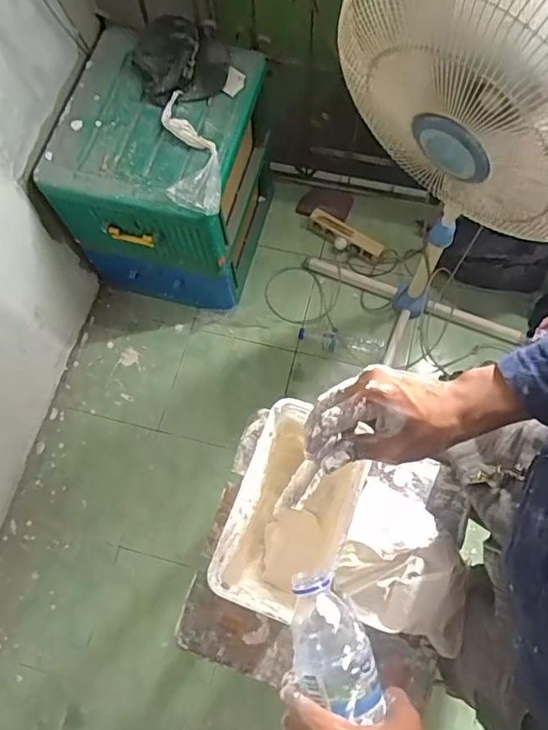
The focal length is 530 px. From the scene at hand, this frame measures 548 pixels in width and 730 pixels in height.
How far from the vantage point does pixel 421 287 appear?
1.40m

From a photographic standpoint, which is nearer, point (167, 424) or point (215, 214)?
point (215, 214)

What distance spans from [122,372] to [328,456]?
1099 millimetres

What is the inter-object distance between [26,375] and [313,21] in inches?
40.04

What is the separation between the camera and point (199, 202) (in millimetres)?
1037

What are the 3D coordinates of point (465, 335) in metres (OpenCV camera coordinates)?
(0.524, -0.081, 1.454)

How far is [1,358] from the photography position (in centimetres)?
116.2

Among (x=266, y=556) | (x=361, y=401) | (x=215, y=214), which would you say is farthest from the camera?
(x=215, y=214)

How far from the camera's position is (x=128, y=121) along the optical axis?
3.688ft

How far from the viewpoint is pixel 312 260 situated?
148.1 cm

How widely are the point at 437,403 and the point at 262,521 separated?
305 mm

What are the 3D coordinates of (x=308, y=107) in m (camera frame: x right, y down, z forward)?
(0.083, -0.613, 1.272)

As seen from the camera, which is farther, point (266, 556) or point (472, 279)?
point (472, 279)

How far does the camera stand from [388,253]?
150.1 cm

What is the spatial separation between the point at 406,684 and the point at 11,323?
1.02 metres

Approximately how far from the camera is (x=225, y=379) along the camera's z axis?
1.32 meters

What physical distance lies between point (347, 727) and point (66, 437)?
1.16 metres

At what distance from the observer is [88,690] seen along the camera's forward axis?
1.22 metres

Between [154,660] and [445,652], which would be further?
[154,660]

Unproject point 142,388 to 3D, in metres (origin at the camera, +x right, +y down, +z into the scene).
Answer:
(-0.353, 0.062, 1.429)

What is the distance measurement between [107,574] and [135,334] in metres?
0.62

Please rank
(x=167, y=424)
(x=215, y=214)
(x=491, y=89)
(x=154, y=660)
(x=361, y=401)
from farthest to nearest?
(x=167, y=424) → (x=154, y=660) → (x=215, y=214) → (x=491, y=89) → (x=361, y=401)

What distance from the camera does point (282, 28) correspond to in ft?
3.69
